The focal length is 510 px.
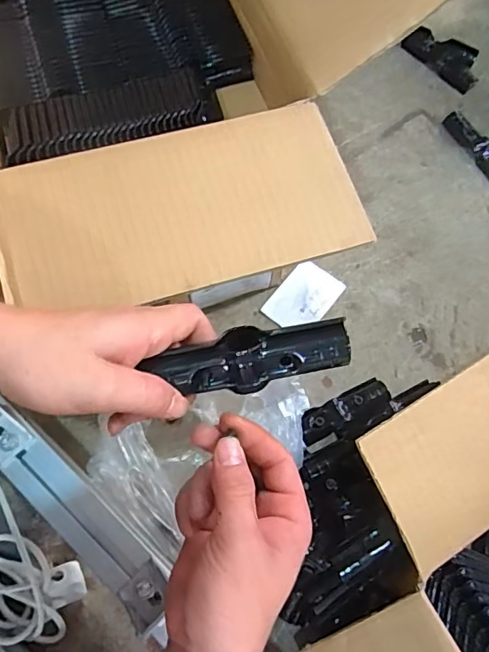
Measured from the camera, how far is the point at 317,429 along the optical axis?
0.566 meters

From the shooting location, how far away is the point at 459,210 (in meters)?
0.704

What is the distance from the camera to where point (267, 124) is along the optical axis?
1.327 feet

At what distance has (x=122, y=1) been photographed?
55.7cm

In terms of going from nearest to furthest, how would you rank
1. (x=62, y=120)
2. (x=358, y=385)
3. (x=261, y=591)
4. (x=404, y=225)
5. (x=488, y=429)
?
(x=261, y=591)
(x=488, y=429)
(x=62, y=120)
(x=358, y=385)
(x=404, y=225)

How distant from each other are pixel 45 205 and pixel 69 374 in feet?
0.559

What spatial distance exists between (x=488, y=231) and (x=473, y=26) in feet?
1.234

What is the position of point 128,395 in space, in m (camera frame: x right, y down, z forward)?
(-0.061, 0.037, 0.271)

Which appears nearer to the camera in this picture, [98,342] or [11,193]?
[98,342]

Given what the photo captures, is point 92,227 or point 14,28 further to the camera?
point 14,28

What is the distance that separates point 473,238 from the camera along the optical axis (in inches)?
27.01

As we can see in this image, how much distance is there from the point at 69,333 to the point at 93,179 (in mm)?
167

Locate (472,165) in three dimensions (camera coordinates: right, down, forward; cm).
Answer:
(32.7, -22.9, 72.7)

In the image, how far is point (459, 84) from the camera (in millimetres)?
774

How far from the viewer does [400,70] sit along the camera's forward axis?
782 mm

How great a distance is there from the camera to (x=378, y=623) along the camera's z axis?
1.354ft

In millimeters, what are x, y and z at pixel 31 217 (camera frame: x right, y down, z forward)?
(-152, -77, 370)

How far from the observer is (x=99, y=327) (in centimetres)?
26.9

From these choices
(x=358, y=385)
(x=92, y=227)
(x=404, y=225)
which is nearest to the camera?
(x=92, y=227)

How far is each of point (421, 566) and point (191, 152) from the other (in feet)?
1.238

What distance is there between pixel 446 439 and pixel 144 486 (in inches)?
11.07

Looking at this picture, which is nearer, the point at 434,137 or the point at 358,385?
the point at 358,385
